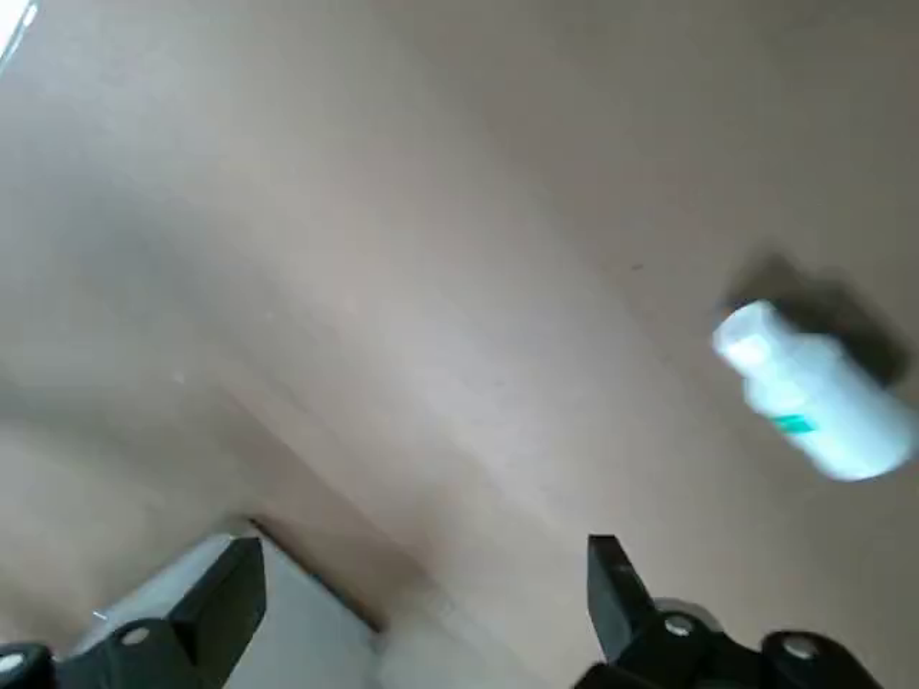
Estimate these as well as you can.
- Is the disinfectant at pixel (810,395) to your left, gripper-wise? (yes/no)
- No
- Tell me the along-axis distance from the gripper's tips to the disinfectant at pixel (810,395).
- 10.6 cm
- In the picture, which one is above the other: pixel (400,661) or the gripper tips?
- The gripper tips
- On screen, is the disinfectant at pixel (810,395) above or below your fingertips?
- Above
